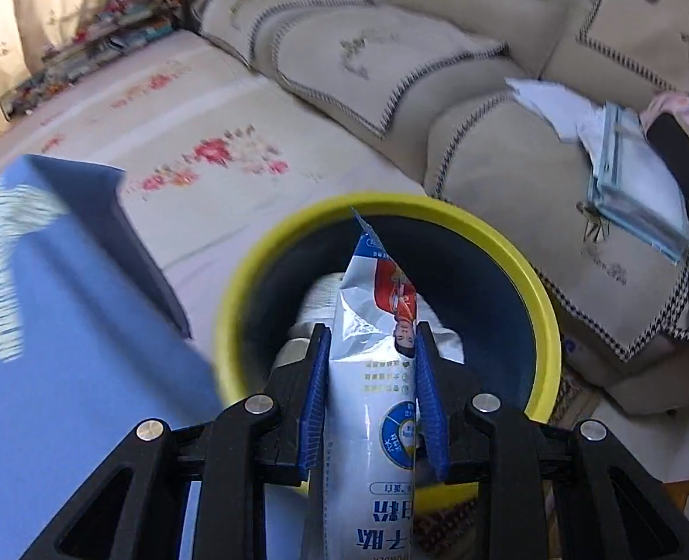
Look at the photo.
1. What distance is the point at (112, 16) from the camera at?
55.6 inches
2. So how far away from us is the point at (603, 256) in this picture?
21.6 inches
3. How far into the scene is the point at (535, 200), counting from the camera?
24.6 inches
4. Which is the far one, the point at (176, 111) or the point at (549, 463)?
The point at (176, 111)
